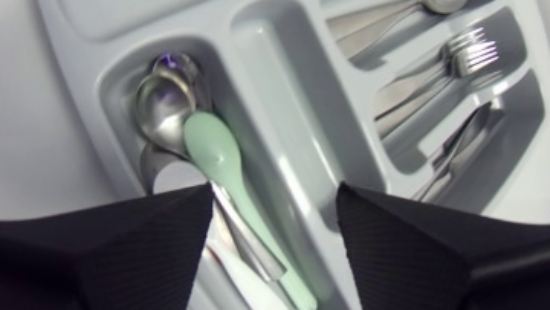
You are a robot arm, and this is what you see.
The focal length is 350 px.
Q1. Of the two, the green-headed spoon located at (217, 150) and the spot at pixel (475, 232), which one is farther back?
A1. The green-headed spoon located at (217, 150).

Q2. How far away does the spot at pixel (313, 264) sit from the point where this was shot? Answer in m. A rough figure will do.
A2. Around 0.18 m.

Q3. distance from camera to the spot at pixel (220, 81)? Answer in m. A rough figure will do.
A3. Around 0.16 m.

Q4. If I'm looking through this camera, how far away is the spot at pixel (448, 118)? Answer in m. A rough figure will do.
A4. Around 0.24 m.

